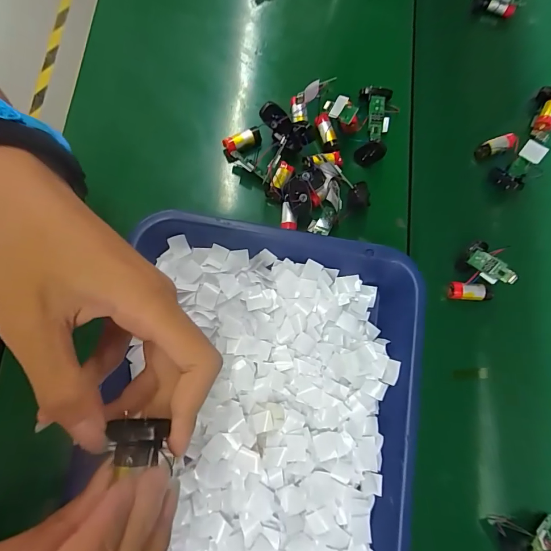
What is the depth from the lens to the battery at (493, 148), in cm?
36.9
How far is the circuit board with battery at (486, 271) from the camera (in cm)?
32.3
